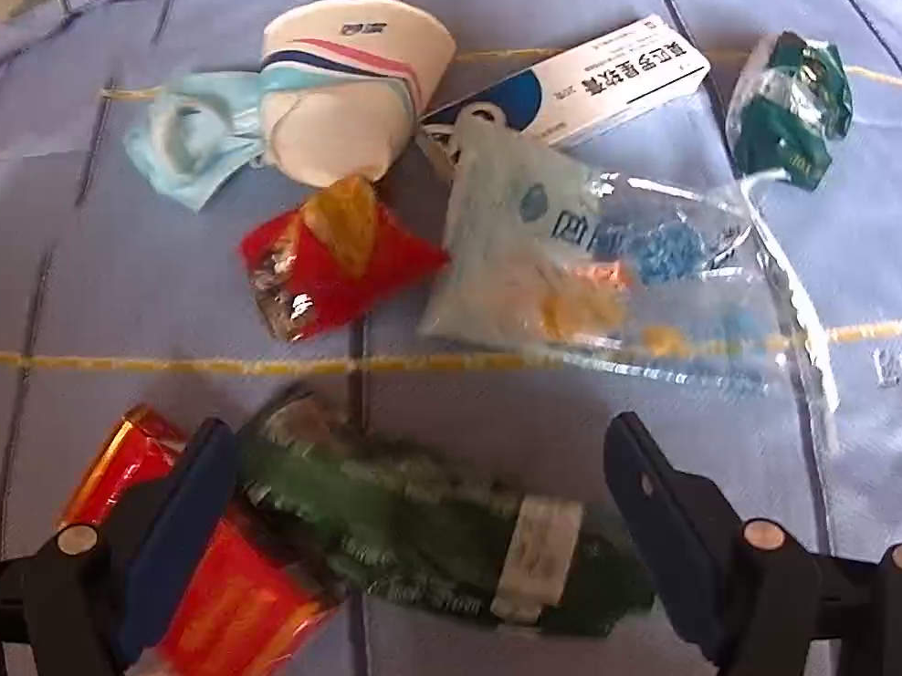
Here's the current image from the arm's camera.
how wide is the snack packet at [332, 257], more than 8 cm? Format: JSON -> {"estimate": false}
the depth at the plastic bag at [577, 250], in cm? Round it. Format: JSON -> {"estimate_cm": 20}
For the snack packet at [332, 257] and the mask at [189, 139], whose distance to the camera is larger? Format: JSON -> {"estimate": "mask"}
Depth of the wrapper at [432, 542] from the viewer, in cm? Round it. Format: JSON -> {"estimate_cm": 14}
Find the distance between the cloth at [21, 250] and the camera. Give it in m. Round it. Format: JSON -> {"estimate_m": 0.24}
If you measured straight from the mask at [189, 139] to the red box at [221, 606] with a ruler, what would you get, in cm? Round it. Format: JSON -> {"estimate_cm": 18}
